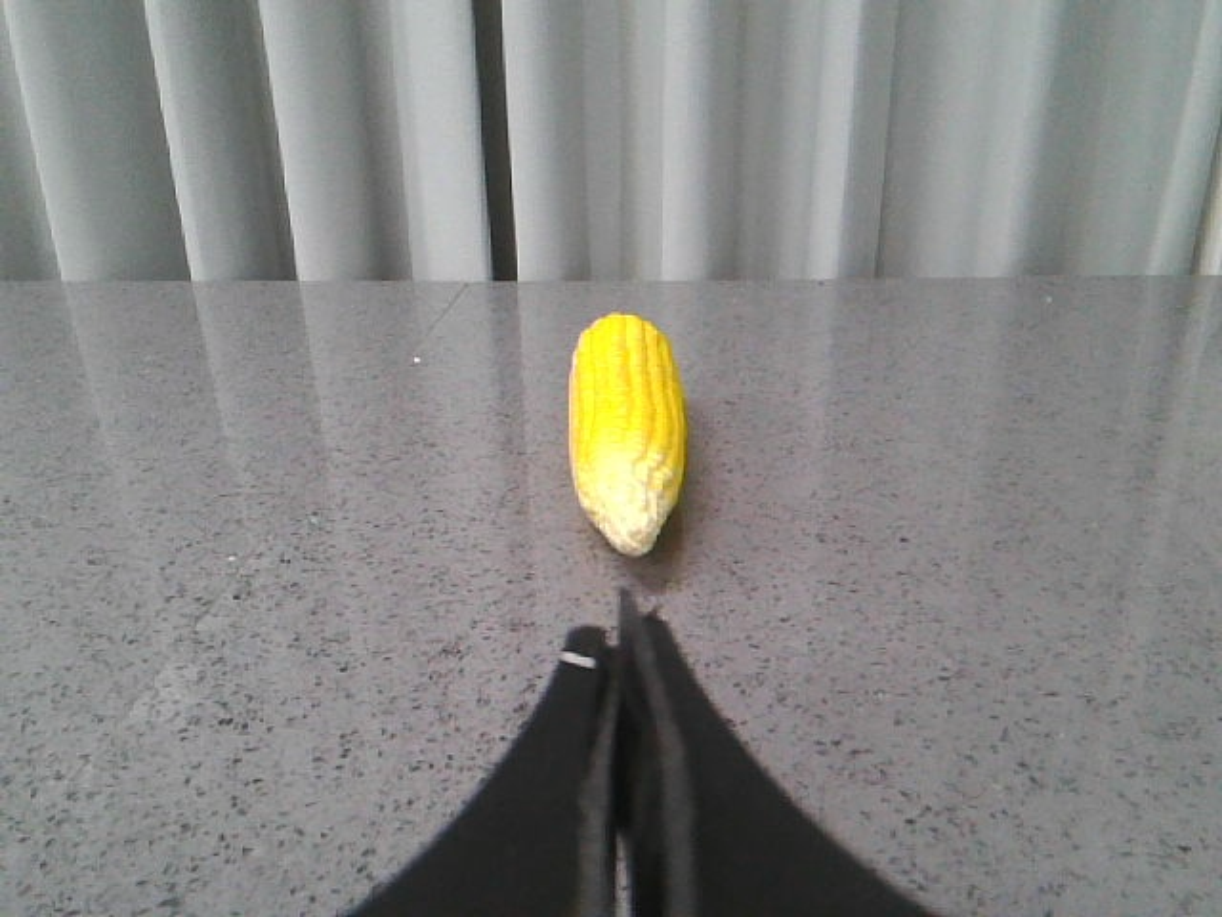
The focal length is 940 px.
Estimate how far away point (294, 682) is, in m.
0.27
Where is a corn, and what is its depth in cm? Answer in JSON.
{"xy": [625, 390], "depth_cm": 36.1}
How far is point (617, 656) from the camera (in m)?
0.10
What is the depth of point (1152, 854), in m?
0.21
